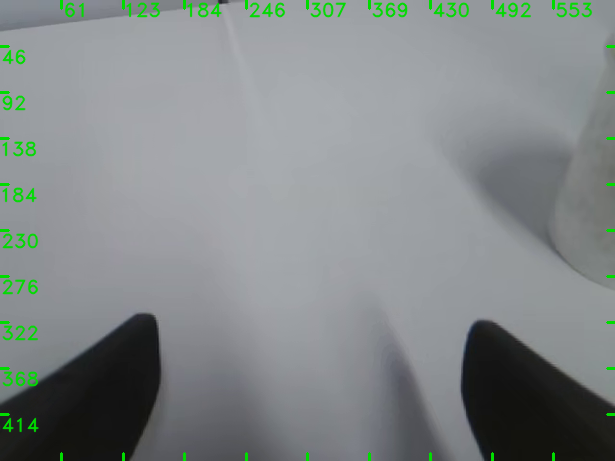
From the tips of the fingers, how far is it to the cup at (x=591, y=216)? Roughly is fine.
Roughly 116 mm.
